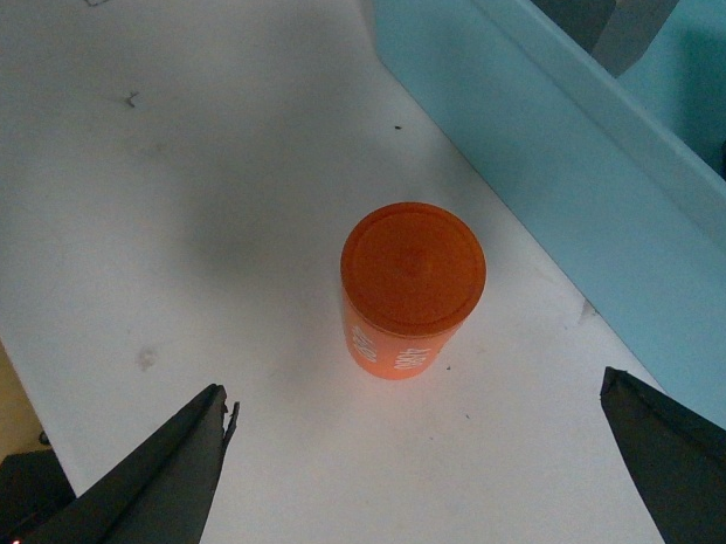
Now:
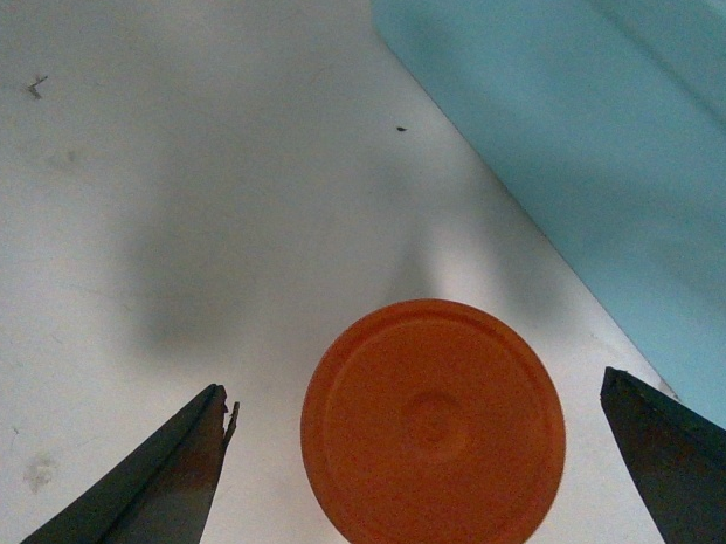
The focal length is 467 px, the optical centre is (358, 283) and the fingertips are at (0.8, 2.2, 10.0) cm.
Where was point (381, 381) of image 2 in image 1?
[384, 242]
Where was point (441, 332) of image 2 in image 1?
[420, 219]
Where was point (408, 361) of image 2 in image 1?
[400, 232]
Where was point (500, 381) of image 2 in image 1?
[451, 244]
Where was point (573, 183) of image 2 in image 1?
[511, 155]
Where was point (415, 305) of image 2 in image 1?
[405, 205]
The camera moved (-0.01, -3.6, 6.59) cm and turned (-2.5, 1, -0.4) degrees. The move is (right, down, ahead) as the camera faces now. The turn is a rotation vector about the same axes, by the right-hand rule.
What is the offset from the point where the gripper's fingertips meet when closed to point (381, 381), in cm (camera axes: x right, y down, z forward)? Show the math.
Match in image 1: (384, 242)
Lens distortion: small
Corrected for the turn = (384, 242) rotated by (2.5, -1, 0.4) degrees = (376, 222)
Shift in y = 222 - 381 = -159 px
Pixels from centre = 222 - 283 = -61 px
Depth = (focal length × move down - pixels from centre × move ahead) / shift = (467 × (-3.6) - (-61) × 6.59) / (-159) = (-1681.2 - (-401.99)) / (-159) = -1279.21 / (-159) = 8.0 cm
Right of the camera = (x - centre x) × depth / focal length = (381 - 358) × 8.0 / 467 = 0.4 cm
Down from the camera = (y - centre y) × depth / focal length = (381 - 283) × 8.0 / 467 = 1.7 cm
From the fingertips = (right, down, depth) - fingertips = (0.4, 1.7, 8.0) - (0.8, 2.2, 10.0) = (-0.4, -0.5, -2.0) cm
Would closing now pinch that exact spot? maybe
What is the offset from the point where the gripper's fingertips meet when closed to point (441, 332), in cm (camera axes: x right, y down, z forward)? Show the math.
Match in image 1: (420, 219)
Lens distortion: small
Corrected for the turn = (420, 219) rotated by (2.5, -1, 0.4) degrees = (413, 199)
Shift in y = 199 - 332 = -133 px
Pixels from centre = 199 - 283 = -84 px
Depth = (focal length × move down - pixels from centre × move ahead) / shift = (467 × (-3.6) - (-84) × 6.59) / (-133) = (-1681.2 - (-553.56)) / (-133) = -1127.64 / (-133) = 8.5 cm
Right of the camera = (x - centre x) × depth / focal length = (441 - 358) × 8.5 / 467 = 1.5 cm
Down from the camera = (y - centre y) × depth / focal length = (332 - 283) × 8.5 / 467 = 0.9 cm
From the fingertips = (right, down, depth) - fingertips = (1.5, 0.9, 8.5) - (0.8, 2.2, 10.0) = (0.7, -1.3, -1.5) cm
Would closing now pinch that exact spot? no
